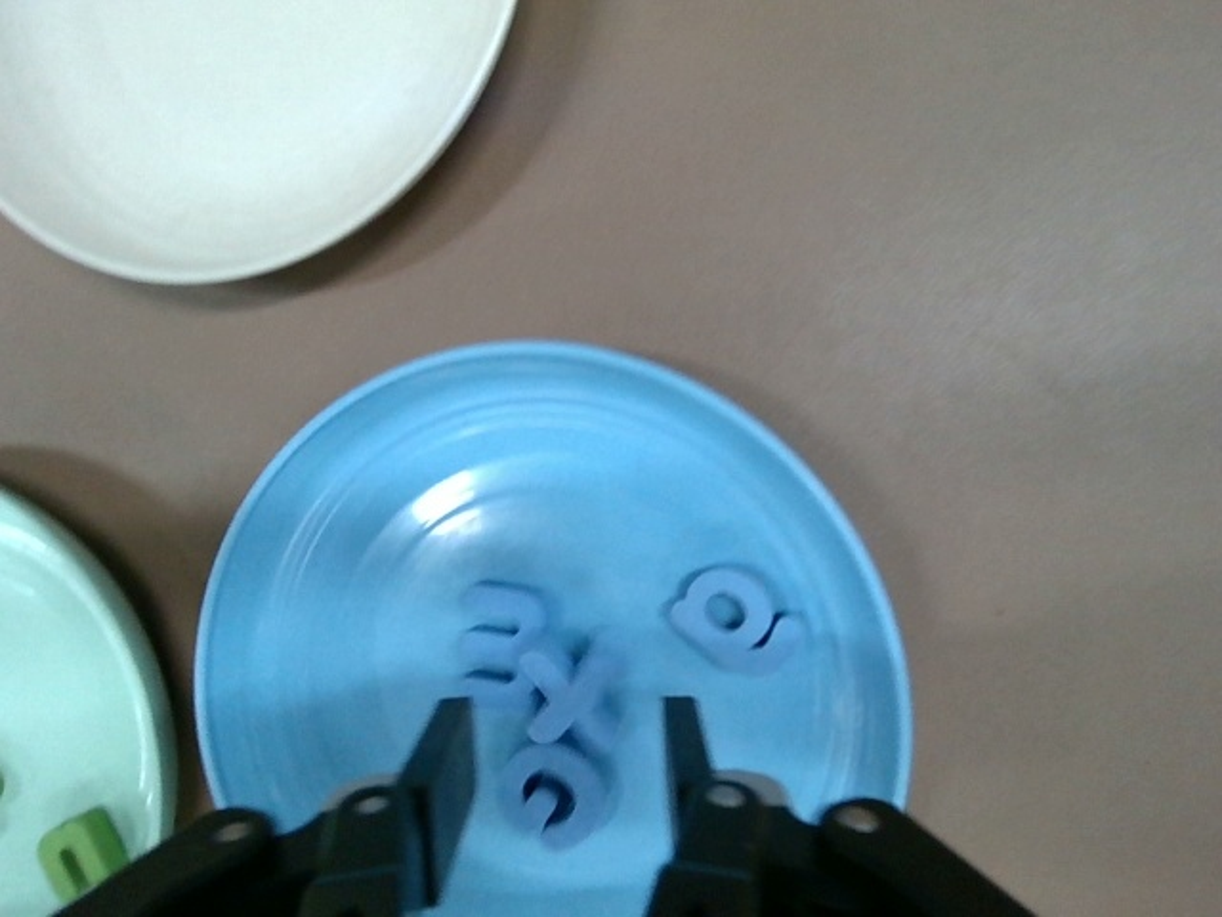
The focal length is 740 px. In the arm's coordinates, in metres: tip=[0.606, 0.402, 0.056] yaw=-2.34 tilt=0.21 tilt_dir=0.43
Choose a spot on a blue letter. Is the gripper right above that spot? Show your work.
Blue letter: at (569, 692)
Going straight down, the gripper lands at: (606, 669)
Offset right in the image ≈ -0.010 m
Offset up in the image ≈ -0.007 m
Image right, in the arm's axes = (cos(yaw), sin(yaw)) = (cos(-2.34), sin(-2.34)) = (-0.696, -0.718)
Image up, in the arm's axes = (-sin(yaw), cos(yaw)) = (0.718, -0.696)
Move = offset right × image right + offset up × image up = -0.010 × (-0.696, -0.718) + (-0.007) × (0.718, -0.696) = (0.002, 0.012) m
Target = tip + move = (0.606, 0.402) + (0.002, 0.012) = (0.608, 0.414) m
Distance to move = √(0.002² + 0.012²) = 0.012 m
Lined up (within 0.02 m)? 0.012 < 0.02, so yes
